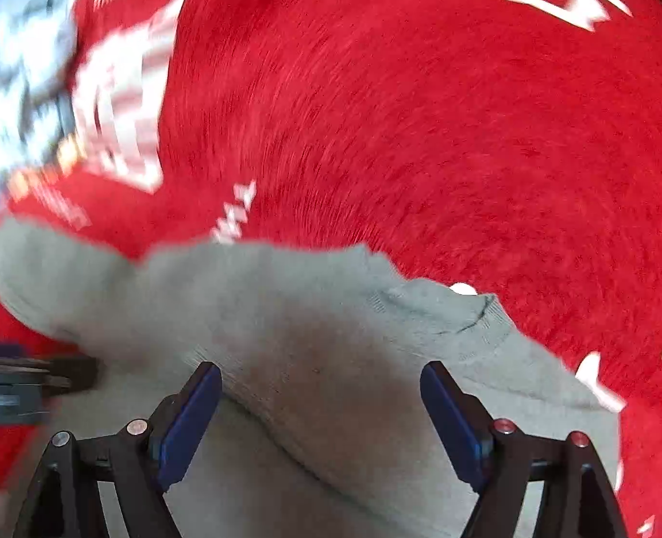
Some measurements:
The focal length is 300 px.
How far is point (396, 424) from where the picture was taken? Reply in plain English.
Roughly 181 mm from the viewpoint.

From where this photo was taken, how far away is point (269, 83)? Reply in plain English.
About 251 mm.

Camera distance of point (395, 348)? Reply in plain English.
I'd say 221 mm.

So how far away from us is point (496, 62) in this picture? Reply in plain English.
It's 160 mm away.

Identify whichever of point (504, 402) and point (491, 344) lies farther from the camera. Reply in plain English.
Point (491, 344), it's more distant.

